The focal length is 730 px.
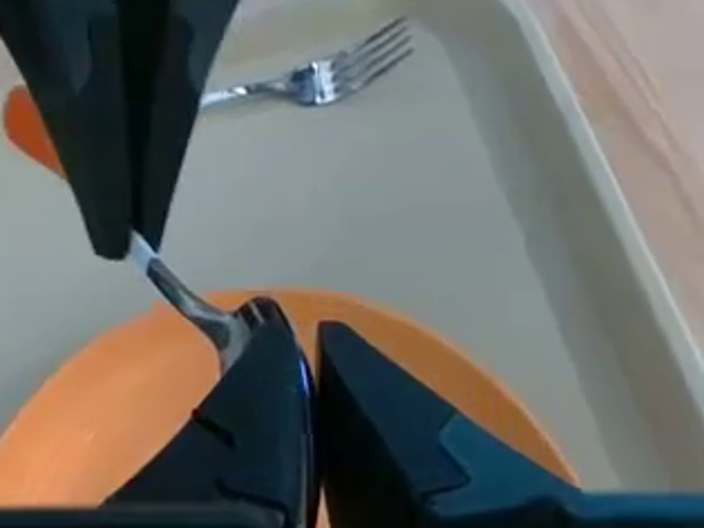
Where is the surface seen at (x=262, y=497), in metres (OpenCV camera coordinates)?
(-0.007, 0.019, 0.059)

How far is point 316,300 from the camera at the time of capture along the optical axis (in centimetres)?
31.9

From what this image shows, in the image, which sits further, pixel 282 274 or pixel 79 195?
pixel 282 274

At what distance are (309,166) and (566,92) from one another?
121mm

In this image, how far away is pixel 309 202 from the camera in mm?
345

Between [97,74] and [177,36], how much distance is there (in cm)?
1.8

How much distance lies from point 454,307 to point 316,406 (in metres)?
0.236

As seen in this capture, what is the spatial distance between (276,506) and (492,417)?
0.244 m

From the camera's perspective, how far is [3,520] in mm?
33

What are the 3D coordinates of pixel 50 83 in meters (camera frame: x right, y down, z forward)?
(-0.059, -0.035, 0.134)

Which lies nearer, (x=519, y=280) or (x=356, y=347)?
(x=356, y=347)

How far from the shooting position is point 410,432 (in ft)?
0.242

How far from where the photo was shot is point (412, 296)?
1.069ft

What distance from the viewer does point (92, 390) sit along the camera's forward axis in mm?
311

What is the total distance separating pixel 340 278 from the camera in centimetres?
33.1

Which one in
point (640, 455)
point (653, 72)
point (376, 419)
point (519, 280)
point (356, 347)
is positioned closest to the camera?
point (376, 419)

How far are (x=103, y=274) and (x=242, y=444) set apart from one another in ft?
0.967

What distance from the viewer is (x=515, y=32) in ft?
1.182

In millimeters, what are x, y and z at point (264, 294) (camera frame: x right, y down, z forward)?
(-40, 13, 327)

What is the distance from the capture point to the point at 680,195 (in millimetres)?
334

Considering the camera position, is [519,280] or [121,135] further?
[519,280]

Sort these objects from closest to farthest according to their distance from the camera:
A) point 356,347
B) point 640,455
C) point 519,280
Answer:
point 356,347 < point 640,455 < point 519,280

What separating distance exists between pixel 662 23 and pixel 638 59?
2.3 cm
